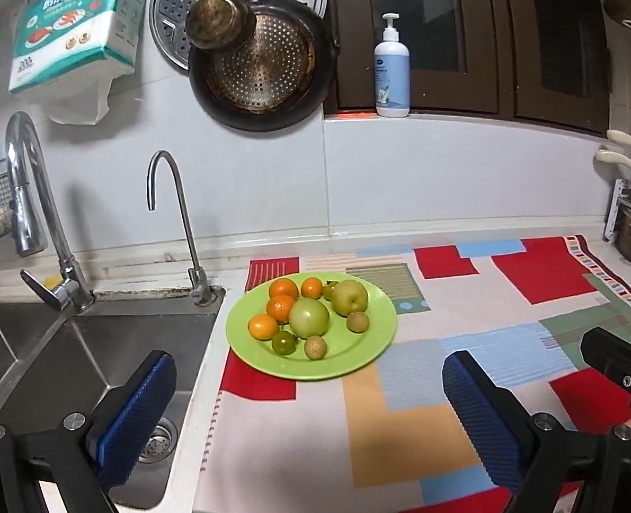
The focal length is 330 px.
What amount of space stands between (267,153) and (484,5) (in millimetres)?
545

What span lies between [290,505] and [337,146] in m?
0.50

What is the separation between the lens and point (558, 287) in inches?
17.63

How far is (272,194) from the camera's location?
54.9 cm

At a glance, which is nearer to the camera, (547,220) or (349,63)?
(349,63)

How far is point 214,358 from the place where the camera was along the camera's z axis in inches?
14.86

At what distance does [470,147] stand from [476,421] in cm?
55.6

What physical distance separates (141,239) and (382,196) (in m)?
0.46

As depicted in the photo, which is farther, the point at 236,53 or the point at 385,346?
the point at 236,53

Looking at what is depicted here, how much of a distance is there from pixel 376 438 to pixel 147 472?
0.22m

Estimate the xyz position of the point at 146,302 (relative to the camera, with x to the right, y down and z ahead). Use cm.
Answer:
(-30.4, 8.3, 52.6)

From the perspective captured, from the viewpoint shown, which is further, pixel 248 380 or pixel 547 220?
pixel 547 220

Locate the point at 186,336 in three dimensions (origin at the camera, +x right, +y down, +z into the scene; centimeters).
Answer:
(-19.2, 11.9, 45.0)

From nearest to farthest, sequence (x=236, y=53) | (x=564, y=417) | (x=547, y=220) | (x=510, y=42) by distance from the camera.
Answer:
(x=564, y=417) < (x=236, y=53) < (x=510, y=42) < (x=547, y=220)

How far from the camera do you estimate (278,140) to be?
50.7cm

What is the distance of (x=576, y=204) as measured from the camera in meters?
0.57

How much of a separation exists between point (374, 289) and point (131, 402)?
1.348 feet

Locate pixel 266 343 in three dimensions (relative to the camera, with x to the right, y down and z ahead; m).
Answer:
(-0.060, 0.106, 0.387)

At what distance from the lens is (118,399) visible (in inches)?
2.88

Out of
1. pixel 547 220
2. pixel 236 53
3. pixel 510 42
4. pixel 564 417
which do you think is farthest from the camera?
pixel 547 220

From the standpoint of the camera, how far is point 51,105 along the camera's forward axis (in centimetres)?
37.9

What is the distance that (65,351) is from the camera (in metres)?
0.41

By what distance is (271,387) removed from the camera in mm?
329
